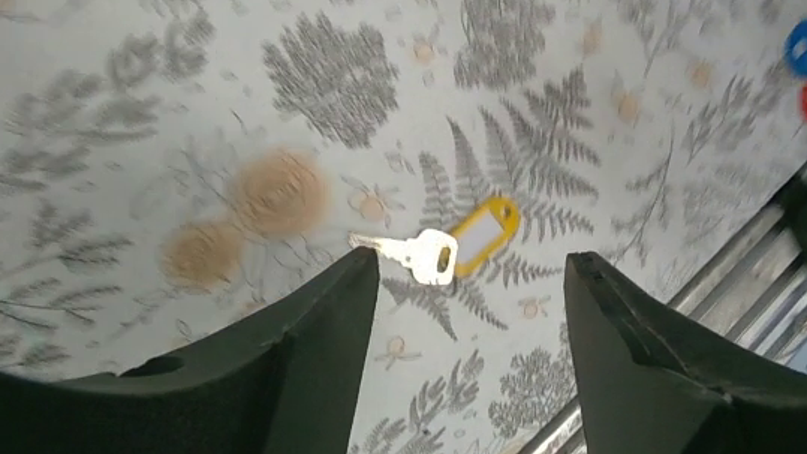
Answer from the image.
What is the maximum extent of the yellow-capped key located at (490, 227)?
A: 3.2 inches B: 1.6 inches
B
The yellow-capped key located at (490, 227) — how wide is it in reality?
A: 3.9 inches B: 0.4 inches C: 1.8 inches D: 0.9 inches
D
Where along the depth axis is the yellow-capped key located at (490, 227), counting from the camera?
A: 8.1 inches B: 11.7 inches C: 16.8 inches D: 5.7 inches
B
